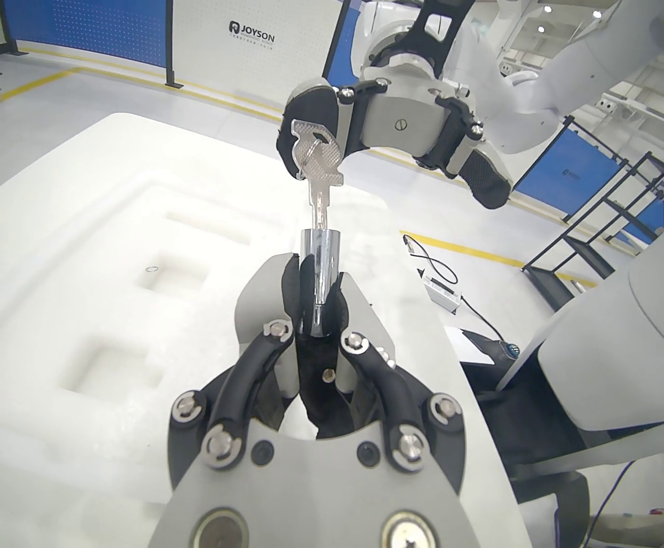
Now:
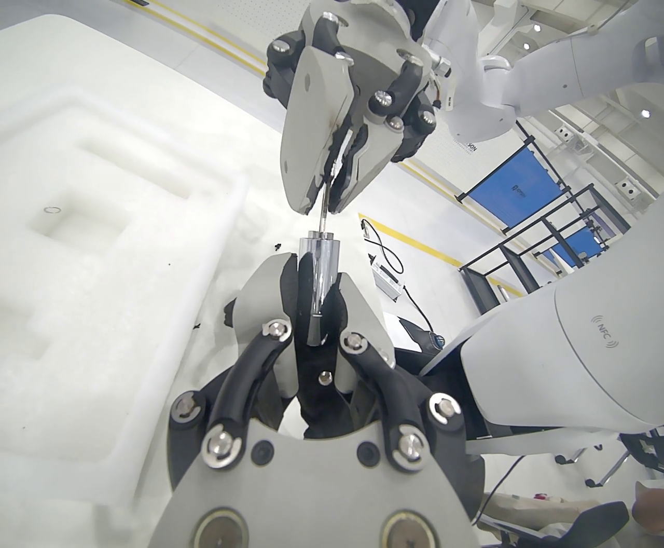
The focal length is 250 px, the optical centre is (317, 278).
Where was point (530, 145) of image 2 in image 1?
[571, 125]
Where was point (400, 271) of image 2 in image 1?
[454, 281]
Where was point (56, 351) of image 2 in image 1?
[168, 379]
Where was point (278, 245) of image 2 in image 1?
hidden
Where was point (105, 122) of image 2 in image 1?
[178, 194]
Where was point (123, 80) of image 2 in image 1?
[183, 157]
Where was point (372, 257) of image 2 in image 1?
[421, 271]
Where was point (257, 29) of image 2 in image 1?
[277, 86]
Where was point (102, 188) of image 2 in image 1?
[185, 246]
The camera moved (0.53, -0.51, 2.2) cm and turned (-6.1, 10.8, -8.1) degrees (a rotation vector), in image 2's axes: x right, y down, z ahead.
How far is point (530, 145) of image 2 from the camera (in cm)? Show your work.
In image 1: (571, 125)
Lens distortion: too large to triangulate
Depth by eye ≈ 302.1 cm
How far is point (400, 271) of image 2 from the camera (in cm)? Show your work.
In image 1: (454, 281)
Lens distortion: small
Without the rotation = (454, 281) rotated by (6.1, -10.8, 8.1) degrees = (398, 270)
Disparity in x = 398 − 400 = -2 px, too small to triangulate
Depth by eye ≈ 178.7 cm
